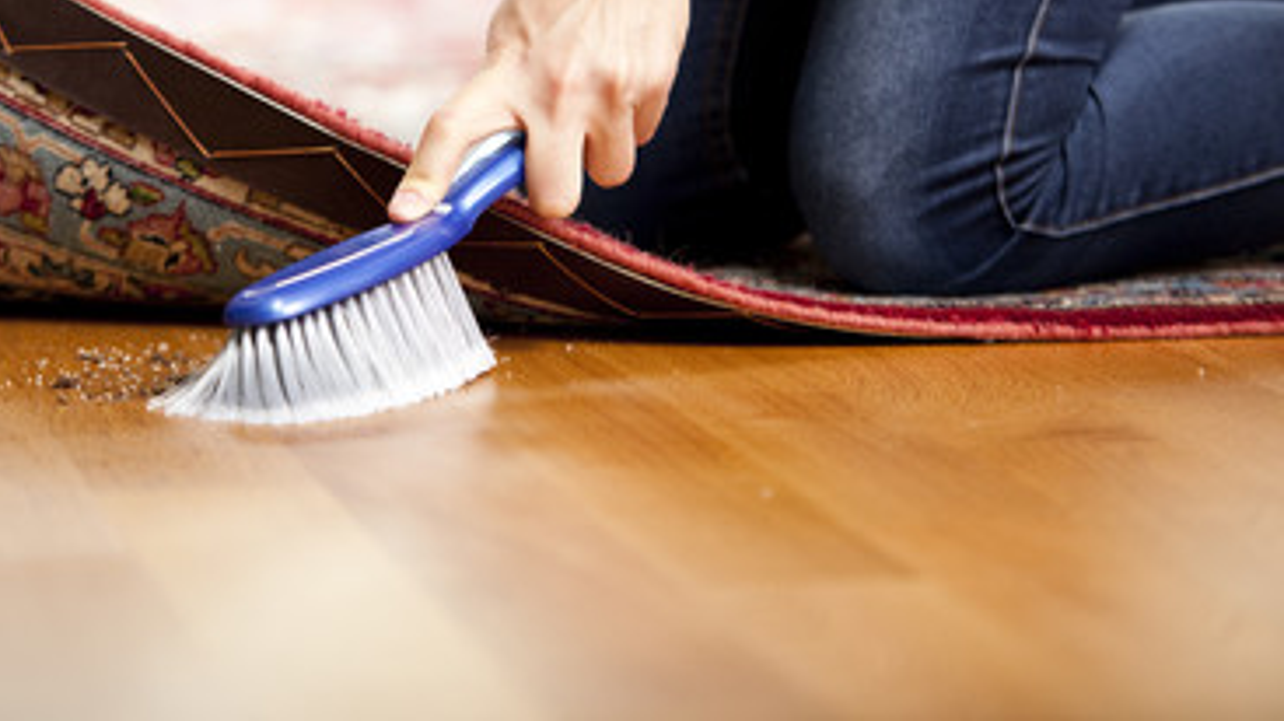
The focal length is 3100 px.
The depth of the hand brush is 130cm.
